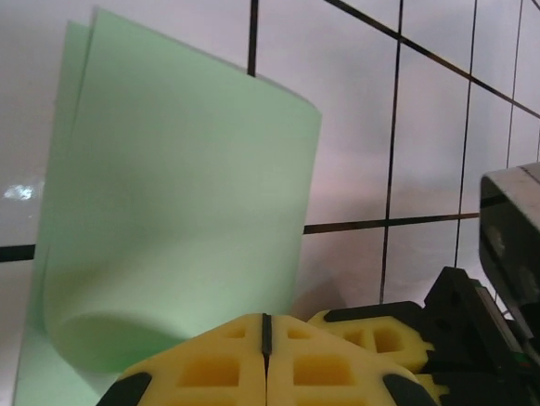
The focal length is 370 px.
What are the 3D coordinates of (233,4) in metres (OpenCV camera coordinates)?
(-0.013, -0.069, 0.125)

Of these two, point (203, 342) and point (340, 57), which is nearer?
point (203, 342)

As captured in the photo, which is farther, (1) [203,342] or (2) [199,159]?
(2) [199,159]

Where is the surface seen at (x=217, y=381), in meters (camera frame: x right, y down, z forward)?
(-0.011, 0.036, 0.075)

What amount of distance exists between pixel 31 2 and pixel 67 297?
0.075 meters

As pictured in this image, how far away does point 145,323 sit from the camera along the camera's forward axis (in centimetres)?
11.4

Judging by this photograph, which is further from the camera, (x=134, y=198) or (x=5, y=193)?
(x=134, y=198)

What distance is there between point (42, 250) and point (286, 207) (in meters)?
0.088

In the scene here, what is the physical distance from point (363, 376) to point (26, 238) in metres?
0.084

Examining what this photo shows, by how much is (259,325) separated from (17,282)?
0.202 ft

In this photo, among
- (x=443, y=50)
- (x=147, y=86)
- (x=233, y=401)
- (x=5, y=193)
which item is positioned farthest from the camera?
(x=443, y=50)

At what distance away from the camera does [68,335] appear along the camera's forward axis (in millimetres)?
99

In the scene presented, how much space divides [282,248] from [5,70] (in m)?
0.107

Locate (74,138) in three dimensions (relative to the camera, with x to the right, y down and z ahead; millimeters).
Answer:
(-52, -17, 96)

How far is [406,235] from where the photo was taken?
220 mm

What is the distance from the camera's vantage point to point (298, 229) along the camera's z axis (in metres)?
0.156

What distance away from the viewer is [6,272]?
88mm

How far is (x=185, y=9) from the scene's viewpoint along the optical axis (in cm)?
11.3

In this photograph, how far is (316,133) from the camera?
0.159 metres

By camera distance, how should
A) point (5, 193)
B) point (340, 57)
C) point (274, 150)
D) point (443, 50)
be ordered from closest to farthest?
point (5, 193)
point (274, 150)
point (340, 57)
point (443, 50)

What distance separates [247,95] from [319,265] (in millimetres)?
82

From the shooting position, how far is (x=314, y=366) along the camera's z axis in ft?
0.240

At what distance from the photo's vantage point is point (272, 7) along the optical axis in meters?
0.136
